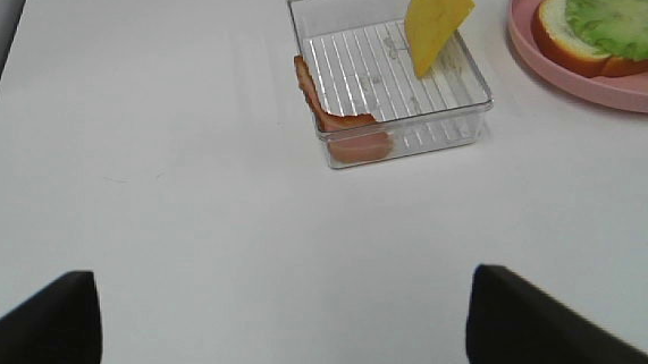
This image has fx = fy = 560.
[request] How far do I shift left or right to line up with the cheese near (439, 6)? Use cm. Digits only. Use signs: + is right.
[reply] +14.0
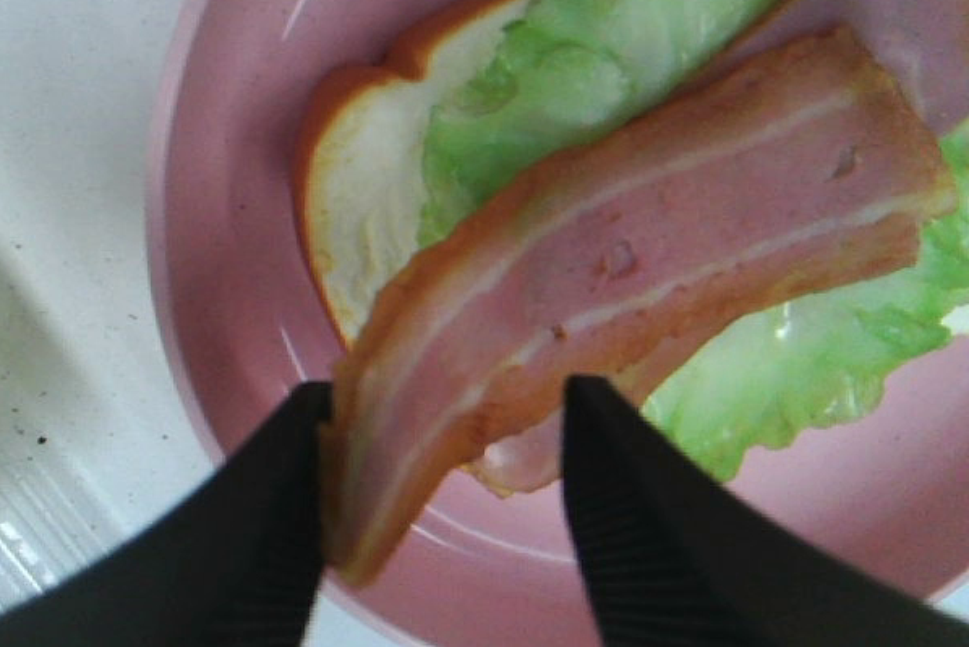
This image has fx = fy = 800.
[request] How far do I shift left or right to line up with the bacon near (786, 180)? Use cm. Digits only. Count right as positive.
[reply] +6.1
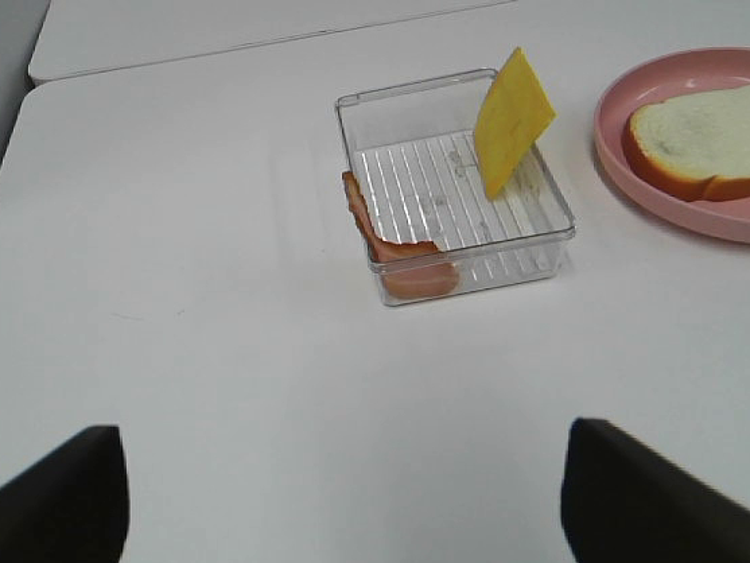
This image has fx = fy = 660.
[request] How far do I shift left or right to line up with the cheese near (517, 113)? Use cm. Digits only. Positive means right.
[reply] +13.2
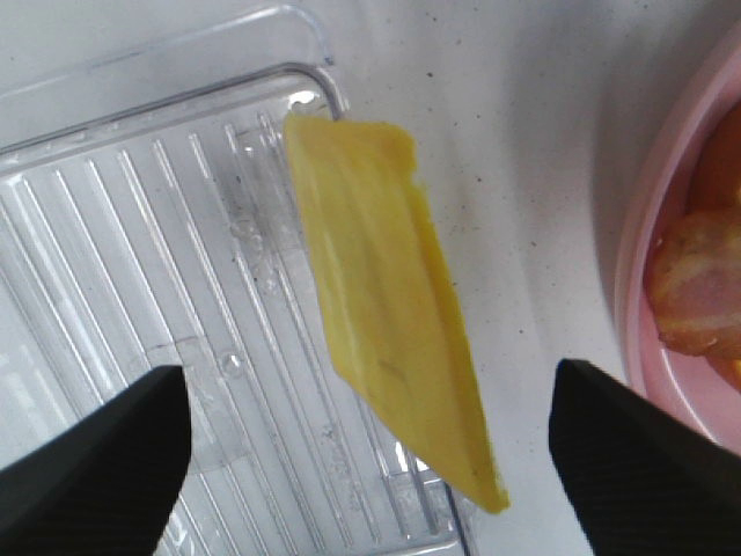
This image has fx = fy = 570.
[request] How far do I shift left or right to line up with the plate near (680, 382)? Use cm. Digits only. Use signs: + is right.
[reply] +9.3
